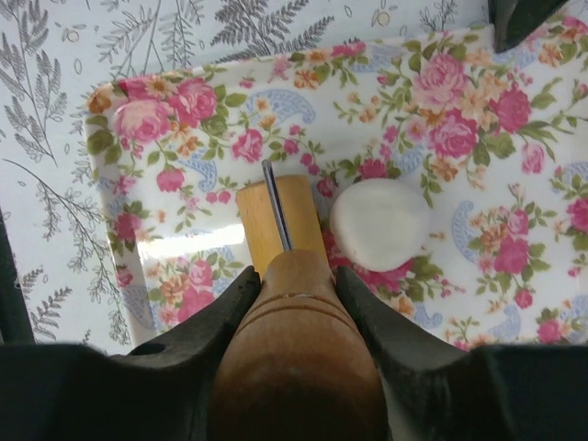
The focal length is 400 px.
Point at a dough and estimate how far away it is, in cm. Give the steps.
Pixel: (378, 213)
Opposite edges: (337, 199), (420, 247)
Size in pixels = √((420 - 337)² + (247 - 199)²) = 96 px
Actual size ≈ 5.8 cm
Distance from the camera = focal length × actual size / size in pixels = 400 × 5.8 / 96 = 24.2 cm
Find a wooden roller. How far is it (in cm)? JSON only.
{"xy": [298, 390], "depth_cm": 6.8}
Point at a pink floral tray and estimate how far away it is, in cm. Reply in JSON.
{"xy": [435, 114], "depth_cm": 24.1}
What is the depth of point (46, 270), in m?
0.24
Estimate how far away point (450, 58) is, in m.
0.24
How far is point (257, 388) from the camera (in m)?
0.07
